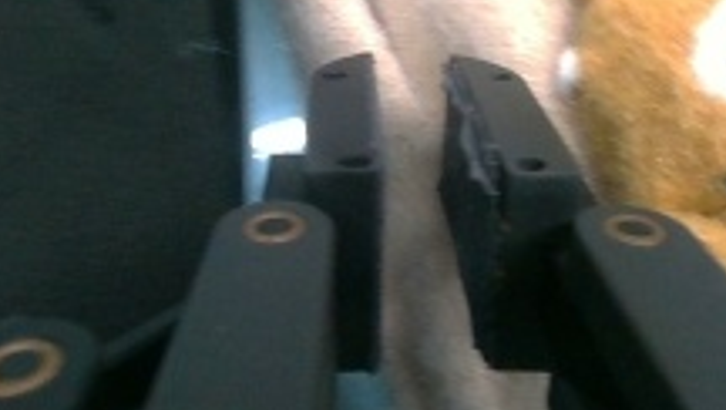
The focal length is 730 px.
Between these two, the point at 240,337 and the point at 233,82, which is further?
the point at 233,82

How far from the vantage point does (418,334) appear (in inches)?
4.00

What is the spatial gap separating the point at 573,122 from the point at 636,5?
0.63 inches

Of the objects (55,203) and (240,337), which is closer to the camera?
(240,337)

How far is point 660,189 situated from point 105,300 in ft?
0.252

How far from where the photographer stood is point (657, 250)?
0.228 ft

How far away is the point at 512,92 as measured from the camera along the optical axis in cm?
8.8

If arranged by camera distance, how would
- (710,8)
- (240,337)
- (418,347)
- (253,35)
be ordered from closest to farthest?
(240,337) < (710,8) < (418,347) < (253,35)

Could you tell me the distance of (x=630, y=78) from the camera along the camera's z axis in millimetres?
83

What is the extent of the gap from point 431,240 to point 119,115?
51 millimetres

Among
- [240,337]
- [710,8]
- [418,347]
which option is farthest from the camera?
[418,347]

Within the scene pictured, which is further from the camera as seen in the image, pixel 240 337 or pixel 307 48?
pixel 307 48

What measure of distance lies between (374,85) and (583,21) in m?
0.028

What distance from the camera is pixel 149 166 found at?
11.0cm

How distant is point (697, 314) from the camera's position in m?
0.062

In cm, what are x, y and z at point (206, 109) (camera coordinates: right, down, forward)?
(-2.4, -1.5, 11.2)

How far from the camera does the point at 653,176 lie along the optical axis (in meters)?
0.083

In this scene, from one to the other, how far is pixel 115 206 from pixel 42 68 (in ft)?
0.081

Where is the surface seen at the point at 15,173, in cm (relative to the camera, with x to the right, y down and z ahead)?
(-5.2, -0.5, 10.9)

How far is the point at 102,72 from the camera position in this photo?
0.111 meters

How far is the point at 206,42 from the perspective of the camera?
4.50 inches

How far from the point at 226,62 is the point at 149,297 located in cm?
3.8

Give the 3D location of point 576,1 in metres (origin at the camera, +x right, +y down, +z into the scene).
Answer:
(0.028, -0.027, 0.095)
